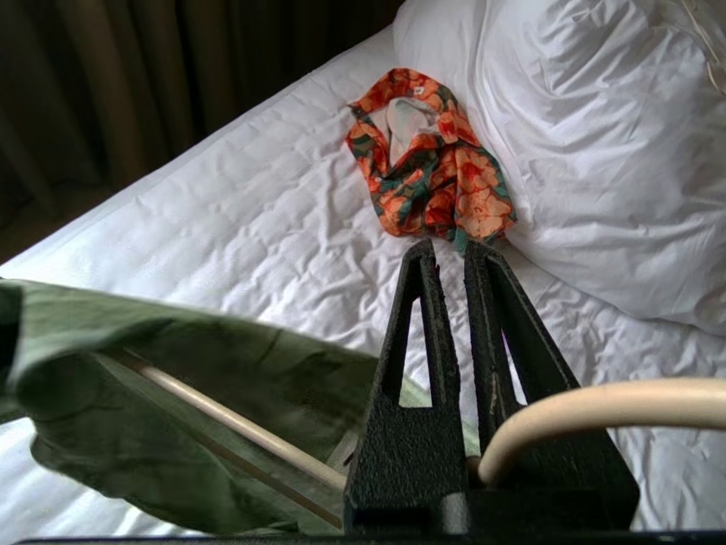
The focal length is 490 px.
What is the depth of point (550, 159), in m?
0.826
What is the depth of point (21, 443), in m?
0.581
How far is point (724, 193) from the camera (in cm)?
78.4
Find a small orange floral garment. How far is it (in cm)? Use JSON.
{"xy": [433, 178], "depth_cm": 83.8}
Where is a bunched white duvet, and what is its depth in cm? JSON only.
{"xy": [656, 173], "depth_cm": 76.1}
